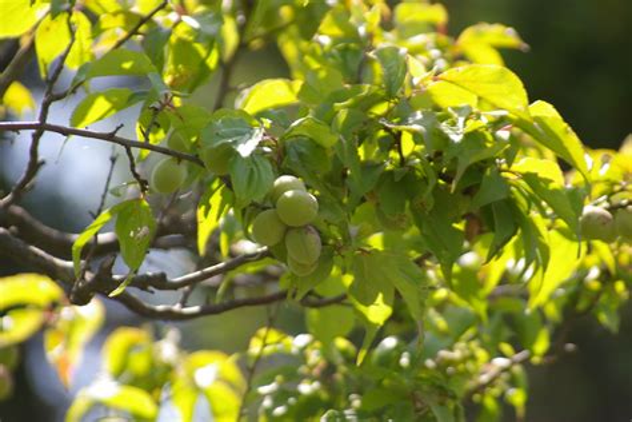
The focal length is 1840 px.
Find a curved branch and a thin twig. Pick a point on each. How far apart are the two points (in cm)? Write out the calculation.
Curved branch: pixel (198, 274), depth ≈ 137.7 cm
Thin twig: pixel (136, 172), depth ≈ 128.1 cm
Difference in the image plane ≈ 8.3 cm
Depth difference = 137.7 − 128.1 = 9.6 cm
Straight-line distance = √(difference in the image plane² + depth difference²) = √(8.3² + 9.6²) = 12.7 cm
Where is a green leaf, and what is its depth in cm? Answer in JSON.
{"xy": [491, 86], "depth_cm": 130.2}
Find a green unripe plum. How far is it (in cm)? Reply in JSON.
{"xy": [296, 207], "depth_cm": 120.5}
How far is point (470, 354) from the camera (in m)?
1.680
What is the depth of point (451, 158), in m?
1.274
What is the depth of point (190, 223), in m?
1.547
